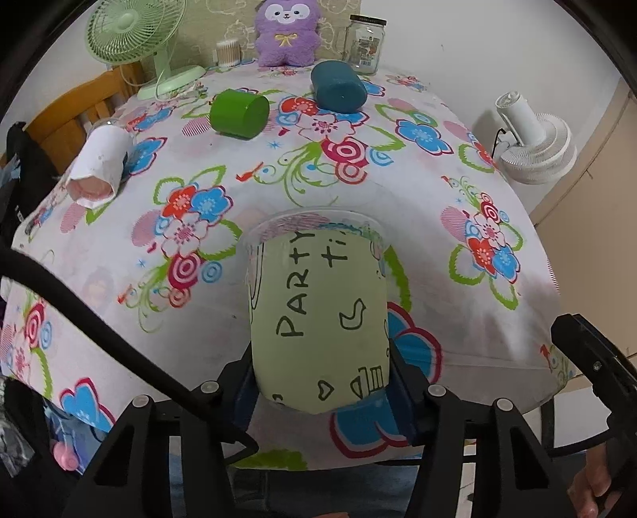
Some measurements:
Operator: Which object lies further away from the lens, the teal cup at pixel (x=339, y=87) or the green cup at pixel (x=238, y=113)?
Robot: teal cup
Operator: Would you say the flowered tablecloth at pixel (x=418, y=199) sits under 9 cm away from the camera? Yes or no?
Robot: no
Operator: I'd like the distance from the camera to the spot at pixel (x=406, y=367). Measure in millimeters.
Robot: 89
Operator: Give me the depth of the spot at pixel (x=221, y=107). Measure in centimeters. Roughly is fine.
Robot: 19
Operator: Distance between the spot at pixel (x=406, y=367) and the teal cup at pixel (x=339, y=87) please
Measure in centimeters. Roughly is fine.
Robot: 30
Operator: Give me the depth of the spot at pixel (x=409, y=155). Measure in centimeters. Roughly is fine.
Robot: 23
